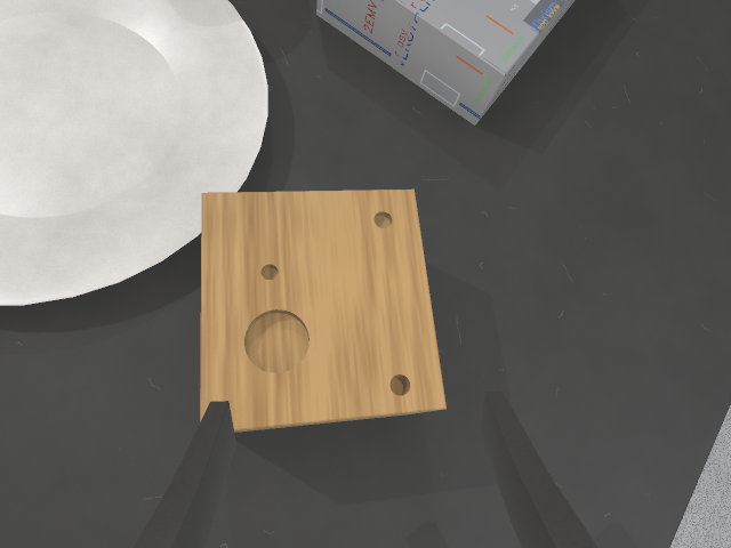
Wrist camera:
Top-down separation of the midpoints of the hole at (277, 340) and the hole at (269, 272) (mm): 27 millimeters
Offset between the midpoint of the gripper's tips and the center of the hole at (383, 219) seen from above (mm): 82 millimeters
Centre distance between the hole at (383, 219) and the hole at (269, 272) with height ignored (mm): 52 millimeters
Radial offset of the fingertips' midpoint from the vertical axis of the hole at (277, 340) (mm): 39 millimeters
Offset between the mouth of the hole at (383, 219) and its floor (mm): 4 millimeters
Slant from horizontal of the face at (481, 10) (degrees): 0°
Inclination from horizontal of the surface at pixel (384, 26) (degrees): 90°
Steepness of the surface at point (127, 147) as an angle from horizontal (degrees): 0°
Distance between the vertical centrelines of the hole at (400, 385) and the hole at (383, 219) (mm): 68 millimeters
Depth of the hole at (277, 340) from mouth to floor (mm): 5 millimeters
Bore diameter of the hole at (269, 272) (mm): 6 millimeters
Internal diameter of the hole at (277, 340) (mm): 24 millimeters
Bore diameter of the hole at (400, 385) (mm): 8 millimeters
